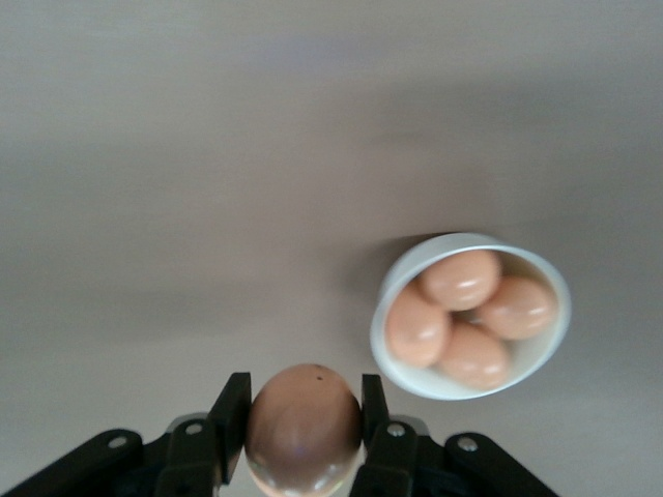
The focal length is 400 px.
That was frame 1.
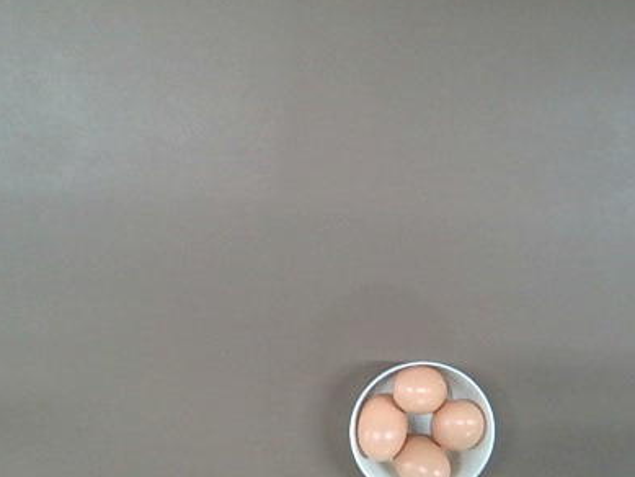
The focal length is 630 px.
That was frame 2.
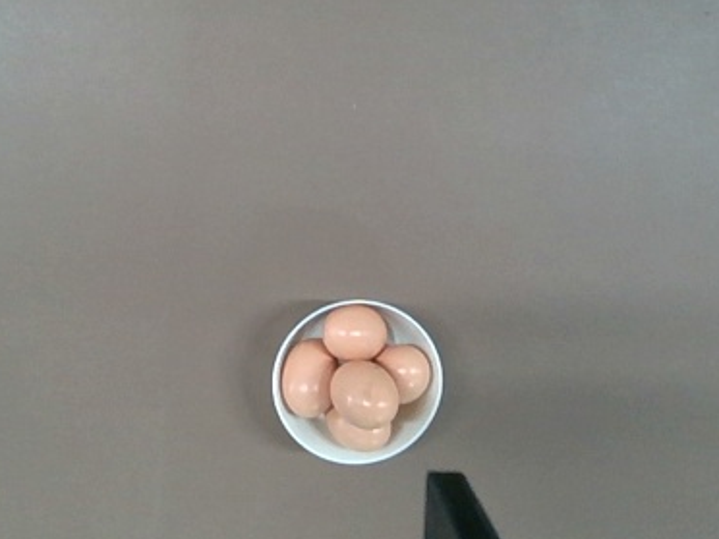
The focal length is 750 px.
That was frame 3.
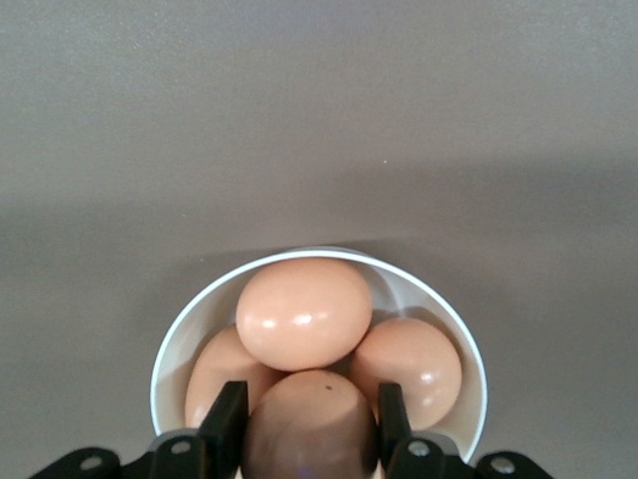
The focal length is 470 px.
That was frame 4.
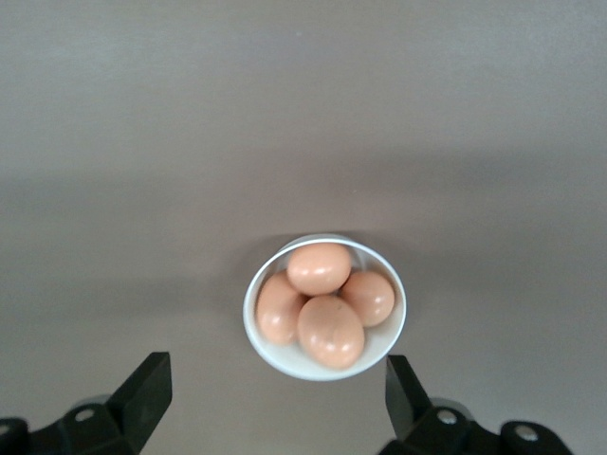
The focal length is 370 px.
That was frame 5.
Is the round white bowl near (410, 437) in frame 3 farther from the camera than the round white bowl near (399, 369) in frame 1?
Yes
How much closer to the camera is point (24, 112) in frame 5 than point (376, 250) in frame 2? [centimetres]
29.2
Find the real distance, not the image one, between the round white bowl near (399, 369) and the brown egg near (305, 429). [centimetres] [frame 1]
14.2
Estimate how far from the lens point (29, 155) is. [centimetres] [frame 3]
51.6
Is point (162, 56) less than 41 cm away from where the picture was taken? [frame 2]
No
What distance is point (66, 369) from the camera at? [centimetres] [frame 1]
31.5
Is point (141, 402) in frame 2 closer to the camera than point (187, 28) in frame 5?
No
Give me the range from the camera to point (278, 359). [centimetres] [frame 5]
28.5
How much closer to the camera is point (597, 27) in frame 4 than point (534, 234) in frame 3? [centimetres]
40.5
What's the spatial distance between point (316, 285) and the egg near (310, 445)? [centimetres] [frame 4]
5.0
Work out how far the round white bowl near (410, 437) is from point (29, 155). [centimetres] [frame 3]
34.1
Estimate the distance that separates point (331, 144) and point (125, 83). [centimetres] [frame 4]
8.3
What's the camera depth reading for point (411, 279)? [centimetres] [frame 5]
31.4
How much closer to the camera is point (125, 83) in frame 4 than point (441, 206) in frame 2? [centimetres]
36.8
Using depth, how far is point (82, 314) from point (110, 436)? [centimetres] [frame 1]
22.2
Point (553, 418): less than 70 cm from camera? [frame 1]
Yes
